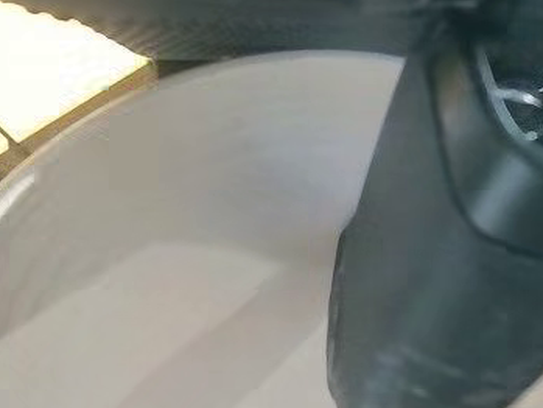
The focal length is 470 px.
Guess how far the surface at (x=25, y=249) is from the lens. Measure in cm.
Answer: ~10.4 centimetres
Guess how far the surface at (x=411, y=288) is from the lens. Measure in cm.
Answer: ~7.4 centimetres
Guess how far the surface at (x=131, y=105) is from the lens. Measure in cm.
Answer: ~9.4 centimetres
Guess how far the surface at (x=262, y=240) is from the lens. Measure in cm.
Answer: ~12.2 centimetres
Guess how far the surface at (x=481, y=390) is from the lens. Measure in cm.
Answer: ~7.2 centimetres
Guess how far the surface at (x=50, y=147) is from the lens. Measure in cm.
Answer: ~10.1 centimetres
